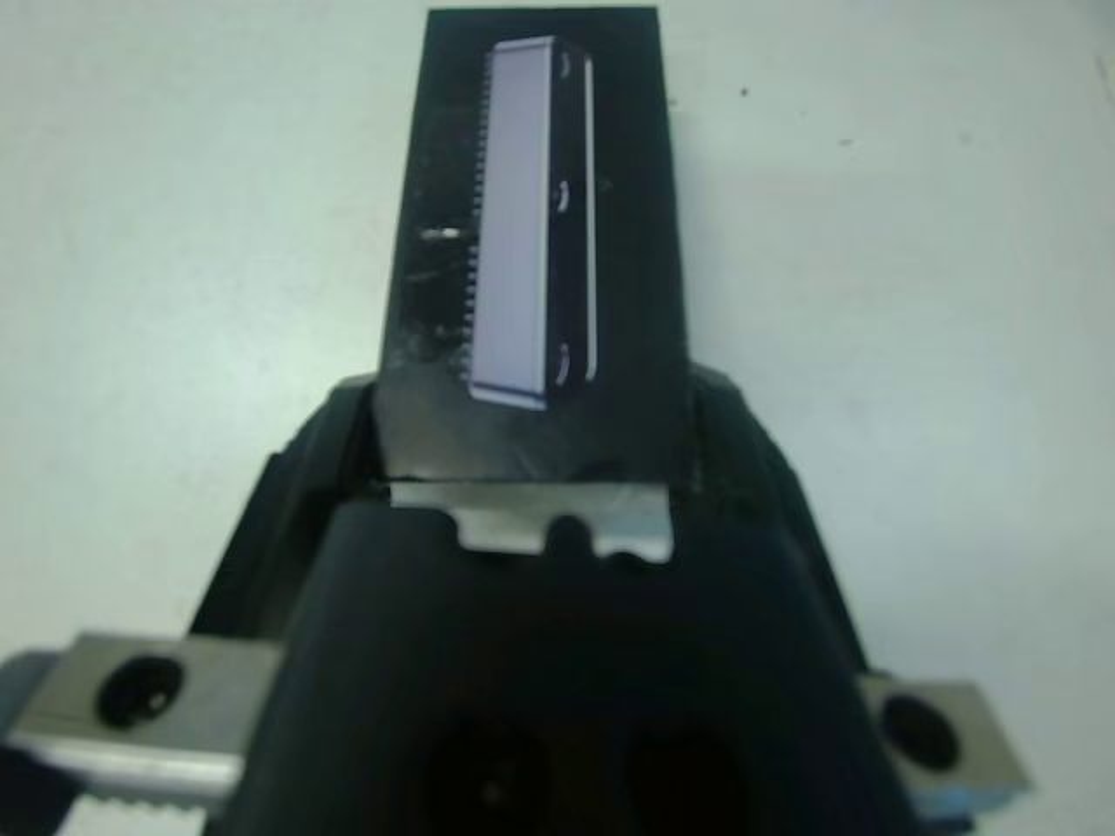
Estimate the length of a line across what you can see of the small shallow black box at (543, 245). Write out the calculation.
True size ≈ 5.6 cm
Endpoints: (396, 245), (678, 245)
Size in pixels = 678 - 396 = 282 px
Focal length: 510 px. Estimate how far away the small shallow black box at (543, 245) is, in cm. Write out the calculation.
Distance = focal length · true size / size in pixels = 510 · 5.6 / 282 = 10.1 cm
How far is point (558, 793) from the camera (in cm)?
4.0
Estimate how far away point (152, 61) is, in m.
0.18
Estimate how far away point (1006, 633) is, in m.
0.15
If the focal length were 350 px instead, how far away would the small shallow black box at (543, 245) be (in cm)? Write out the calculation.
Distance = focal length · true size / size in pixels = 350 · 5.6 / 282 = 7.0 cm
